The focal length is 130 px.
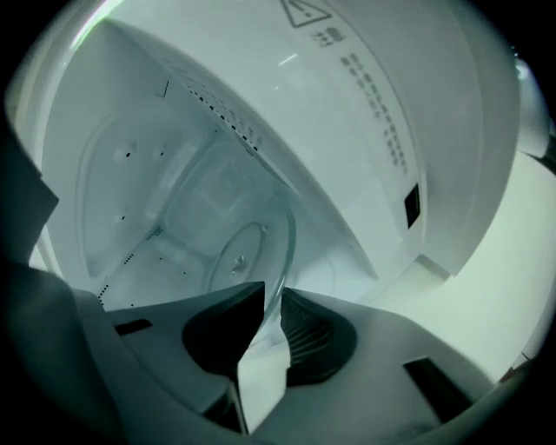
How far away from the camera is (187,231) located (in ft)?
0.92

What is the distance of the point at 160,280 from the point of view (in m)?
0.20

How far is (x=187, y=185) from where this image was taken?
23.3 cm

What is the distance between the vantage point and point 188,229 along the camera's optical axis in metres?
0.28

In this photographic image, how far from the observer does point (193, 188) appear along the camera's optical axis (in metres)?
0.24

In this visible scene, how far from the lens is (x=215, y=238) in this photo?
11.98 inches

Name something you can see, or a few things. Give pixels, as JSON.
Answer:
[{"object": "clear glass turntable plate", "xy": [239, 253]}]

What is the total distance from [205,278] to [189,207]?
0.17 meters

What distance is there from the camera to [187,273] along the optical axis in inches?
10.37

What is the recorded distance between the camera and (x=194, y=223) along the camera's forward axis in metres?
0.28

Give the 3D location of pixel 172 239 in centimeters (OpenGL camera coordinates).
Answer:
(-25.8, -4.6, -27.5)

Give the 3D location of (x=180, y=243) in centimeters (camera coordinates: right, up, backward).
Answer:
(-24.1, -5.8, -28.5)
